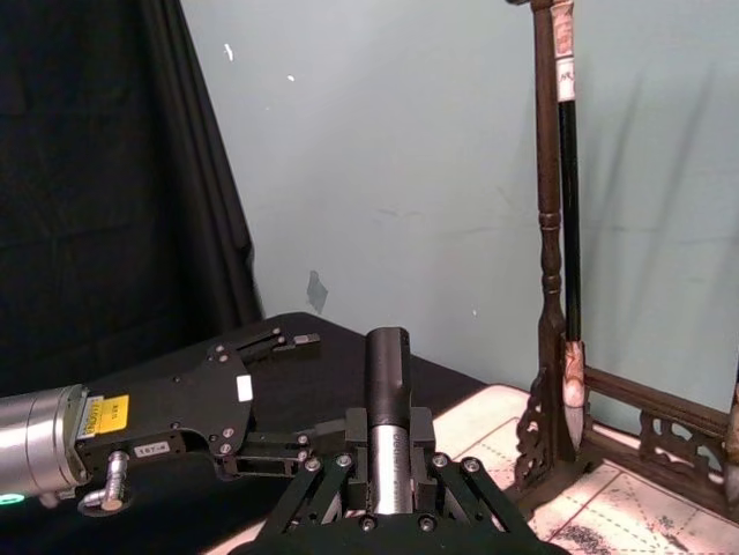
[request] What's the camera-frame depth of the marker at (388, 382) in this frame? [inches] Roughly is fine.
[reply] 6 in.
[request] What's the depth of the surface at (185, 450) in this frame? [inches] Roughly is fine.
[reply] 11 in.
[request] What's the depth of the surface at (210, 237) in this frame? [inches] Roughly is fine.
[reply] 34 in.
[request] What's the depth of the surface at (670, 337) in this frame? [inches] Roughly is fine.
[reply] 14 in.
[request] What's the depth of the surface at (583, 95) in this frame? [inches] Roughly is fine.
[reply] 14 in.
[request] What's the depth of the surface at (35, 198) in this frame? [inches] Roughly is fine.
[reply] 28 in.
